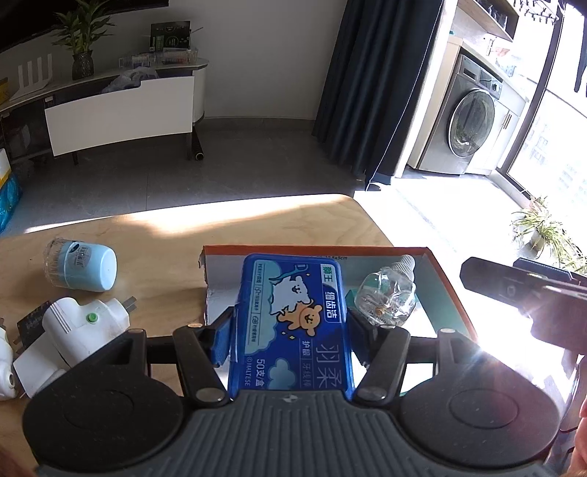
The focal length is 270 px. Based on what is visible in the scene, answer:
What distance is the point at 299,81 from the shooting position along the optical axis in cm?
126.6

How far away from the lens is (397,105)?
2.931ft

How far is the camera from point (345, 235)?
0.326 meters

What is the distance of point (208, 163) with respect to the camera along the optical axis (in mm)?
1097

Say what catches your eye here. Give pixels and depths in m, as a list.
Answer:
- open orange cardboard box [452, 293]: 0.222 m
- wooden table [164, 235]: 0.272 m
- light blue jar [82, 266]: 0.179 m
- white cap [404, 265]: 0.218 m
- blue dental-floss box [294, 312]: 0.128 m

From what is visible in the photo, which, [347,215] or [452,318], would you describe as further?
[347,215]

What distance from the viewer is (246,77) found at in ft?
3.855

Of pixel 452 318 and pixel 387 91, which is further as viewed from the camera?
pixel 387 91

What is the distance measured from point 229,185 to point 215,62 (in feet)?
2.211

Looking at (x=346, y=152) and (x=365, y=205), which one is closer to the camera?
(x=365, y=205)

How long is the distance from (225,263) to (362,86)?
1111 millimetres

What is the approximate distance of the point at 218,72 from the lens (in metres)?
1.101

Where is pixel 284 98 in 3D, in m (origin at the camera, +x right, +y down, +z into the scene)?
(-0.043, -0.832, 1.330)

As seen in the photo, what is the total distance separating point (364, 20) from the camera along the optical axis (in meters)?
0.862

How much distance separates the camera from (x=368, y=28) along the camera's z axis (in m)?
0.843

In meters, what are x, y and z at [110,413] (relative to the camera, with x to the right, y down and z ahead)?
(-0.042, 0.037, 0.045)

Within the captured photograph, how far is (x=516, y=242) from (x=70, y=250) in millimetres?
1860

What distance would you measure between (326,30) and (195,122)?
0.830 meters
